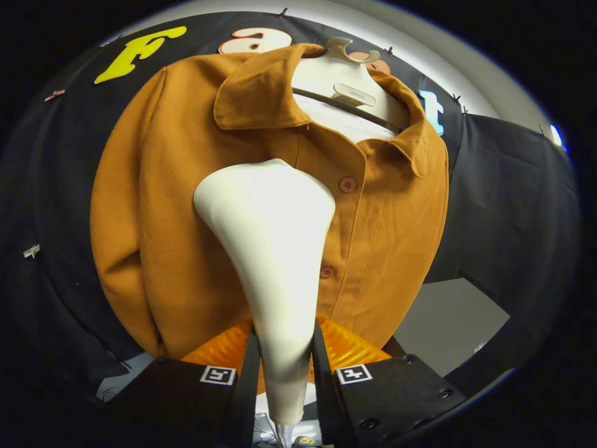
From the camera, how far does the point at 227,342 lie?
0.09 meters

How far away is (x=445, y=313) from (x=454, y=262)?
79.2 centimetres

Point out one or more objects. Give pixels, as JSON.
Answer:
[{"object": "white steamer", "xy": [272, 249]}, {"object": "brown shirt", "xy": [164, 206]}]

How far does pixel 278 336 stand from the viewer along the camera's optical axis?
98mm

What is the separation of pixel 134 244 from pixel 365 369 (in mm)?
182

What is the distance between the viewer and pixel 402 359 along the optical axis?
2.41 inches

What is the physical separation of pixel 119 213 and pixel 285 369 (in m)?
0.18

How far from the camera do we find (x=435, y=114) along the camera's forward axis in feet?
2.07

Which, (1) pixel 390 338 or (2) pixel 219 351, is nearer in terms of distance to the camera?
(2) pixel 219 351

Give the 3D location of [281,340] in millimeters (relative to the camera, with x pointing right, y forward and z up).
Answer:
(-9, 98, -75)

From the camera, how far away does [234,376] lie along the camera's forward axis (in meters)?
0.06

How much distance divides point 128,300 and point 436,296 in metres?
0.57

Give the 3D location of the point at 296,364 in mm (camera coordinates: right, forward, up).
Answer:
(1, 97, -99)

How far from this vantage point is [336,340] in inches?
3.77

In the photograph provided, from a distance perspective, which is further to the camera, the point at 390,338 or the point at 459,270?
the point at 459,270

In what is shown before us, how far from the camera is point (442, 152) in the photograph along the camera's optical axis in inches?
9.18

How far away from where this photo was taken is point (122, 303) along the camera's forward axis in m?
0.13
